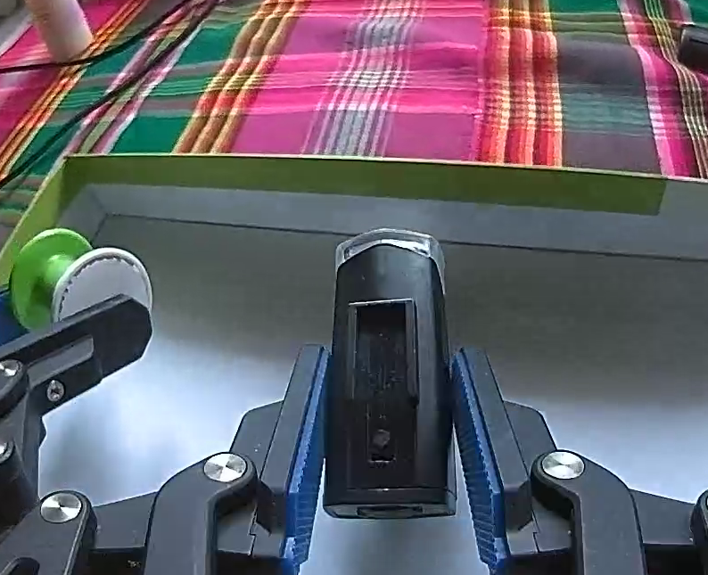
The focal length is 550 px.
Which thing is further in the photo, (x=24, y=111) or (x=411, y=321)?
(x=24, y=111)

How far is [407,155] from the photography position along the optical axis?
19.4 cm

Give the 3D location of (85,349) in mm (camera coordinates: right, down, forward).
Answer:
(-64, 16, 120)

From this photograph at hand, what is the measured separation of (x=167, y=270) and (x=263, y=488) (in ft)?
0.408

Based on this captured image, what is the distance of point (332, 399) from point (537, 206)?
0.249 feet

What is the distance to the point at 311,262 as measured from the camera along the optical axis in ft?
0.573

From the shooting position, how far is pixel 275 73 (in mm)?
238

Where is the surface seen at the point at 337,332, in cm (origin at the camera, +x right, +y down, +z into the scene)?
(-0.4, 1.0, 12.1)

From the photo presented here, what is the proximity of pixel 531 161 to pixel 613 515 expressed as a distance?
138mm

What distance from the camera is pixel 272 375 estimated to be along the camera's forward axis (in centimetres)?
15.7

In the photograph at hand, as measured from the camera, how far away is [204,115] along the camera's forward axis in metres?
0.233

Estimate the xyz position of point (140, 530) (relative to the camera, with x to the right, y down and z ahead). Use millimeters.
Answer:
(-32, 37, 73)

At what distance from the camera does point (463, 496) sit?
4.97 inches

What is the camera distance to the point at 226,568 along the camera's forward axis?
0.231 feet

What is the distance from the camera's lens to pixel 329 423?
0.112m

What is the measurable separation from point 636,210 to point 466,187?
0.047m

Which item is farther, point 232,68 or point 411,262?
point 232,68

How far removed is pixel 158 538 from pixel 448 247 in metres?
0.123

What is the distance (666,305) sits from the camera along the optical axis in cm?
13.9

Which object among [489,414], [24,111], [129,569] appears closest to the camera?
[129,569]

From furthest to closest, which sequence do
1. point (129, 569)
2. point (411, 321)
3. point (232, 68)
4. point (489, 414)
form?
point (232, 68) > point (411, 321) > point (489, 414) > point (129, 569)

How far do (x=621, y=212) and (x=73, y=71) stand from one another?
12.58 inches

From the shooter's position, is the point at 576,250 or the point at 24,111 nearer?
the point at 576,250
